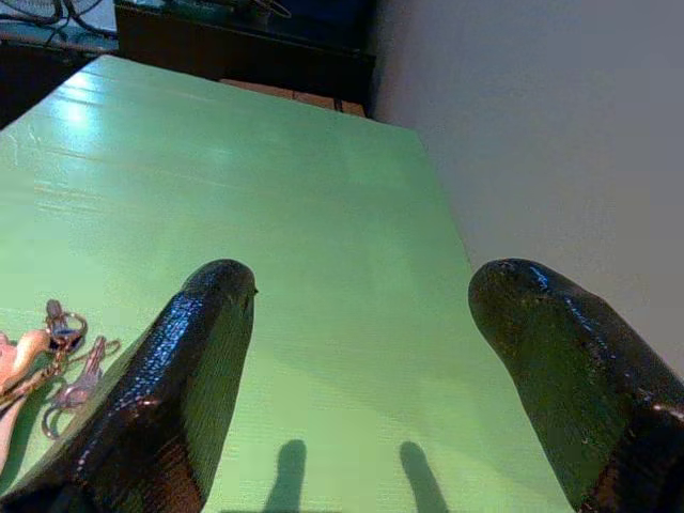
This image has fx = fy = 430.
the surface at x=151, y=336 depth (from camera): 2.6 inches
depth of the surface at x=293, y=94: 34.7 inches
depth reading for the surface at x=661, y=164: 8.4 inches
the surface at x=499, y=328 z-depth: 3.7 inches
